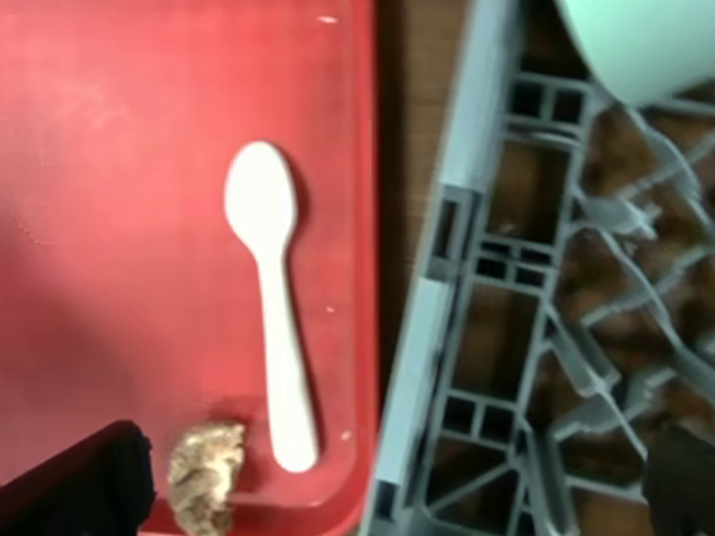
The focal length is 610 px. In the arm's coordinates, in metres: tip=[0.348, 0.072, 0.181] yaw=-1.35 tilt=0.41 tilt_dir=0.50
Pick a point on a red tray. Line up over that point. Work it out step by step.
Red tray: pixel (51, 70)
Spot straight below the gripper: (432, 334)
Offset right in the picture ≈ -0.202 m
Offset up in the picture ≈ 0.108 m
Picture right, in the arm's axes = (cos(yaw), sin(yaw)) = (cos(-1.35), sin(-1.35)) = (0.219, -0.976)
Picture up, in the arm's axes = (-sin(yaw), cos(yaw)) = (0.976, 0.219)
Move = offset right * picture right + offset up * picture up = -0.202 * (0.219, -0.976) + 0.108 * (0.976, 0.219) = (0.061, 0.221) m
Target = tip + move = (0.348, 0.072) + (0.061, 0.221) = (0.409, 0.293) m
Distance to move = sqrt(0.061^2 + 0.221^2) = 0.229 m
Lined up before the move (within 0.02 m)? 0.229 >= 0.02, so no
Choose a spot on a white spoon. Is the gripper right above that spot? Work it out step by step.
White spoon: pixel (258, 197)
Spot straight below the gripper: (432, 334)
Offset right in the picture ≈ -0.090 m
Offset up in the picture ≈ 0.044 m
Picture right, in the arm's axes = (cos(yaw), sin(yaw)) = (cos(-1.35), sin(-1.35)) = (0.219, -0.976)
Picture up, in the arm's axes = (-sin(yaw), cos(yaw)) = (0.976, 0.219)
Move = offset right * picture right + offset up * picture up = -0.090 * (0.219, -0.976) + 0.044 * (0.976, 0.219) = (0.023, 0.097) m
Target = tip + move = (0.348, 0.072) + (0.023, 0.097) = (0.371, 0.169) m
Distance to move = sqrt(0.023^2 + 0.097^2) = 0.100 m
Lined up (within 0.02 m)? 0.100 >= 0.02, so no
